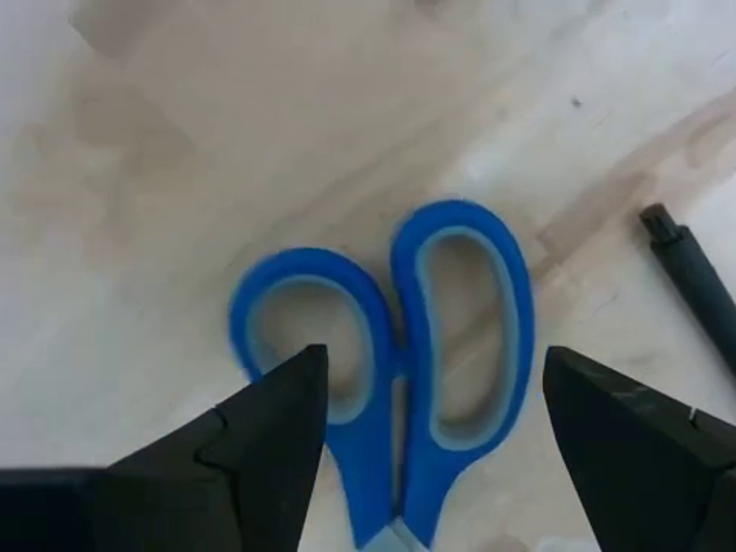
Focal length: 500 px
(1) Determine whether pixel 649,442 is positioned farther from the camera than pixel 36,161.
(A) Yes
(B) No
Solution: B
(2) Compared with pixel 503,341, is pixel 60,502 closer to the camera?
(A) Yes
(B) No
Solution: A
(3) please estimate depth for pixel 735,141
(A) 5.7 cm
(B) 12.0 cm
Solution: B
(4) Less than 20 cm between the lens and pixel 120,238?
(A) No
(B) Yes
Solution: B
(5) the depth at pixel 595,129?
(A) 20.2 cm
(B) 11.9 cm
(C) 7.0 cm
Solution: B
(6) Estimate the real-world distance between pixel 735,141 and pixel 649,442.
(A) 4.3 cm
(B) 9.5 cm
(C) 20.7 cm
(D) 45.2 cm
Solution: B
(7) If I drew a straight line from pixel 503,341 to pixel 36,161, how long would it be?
(A) 12.2 cm
(B) 7.3 cm
Solution: A
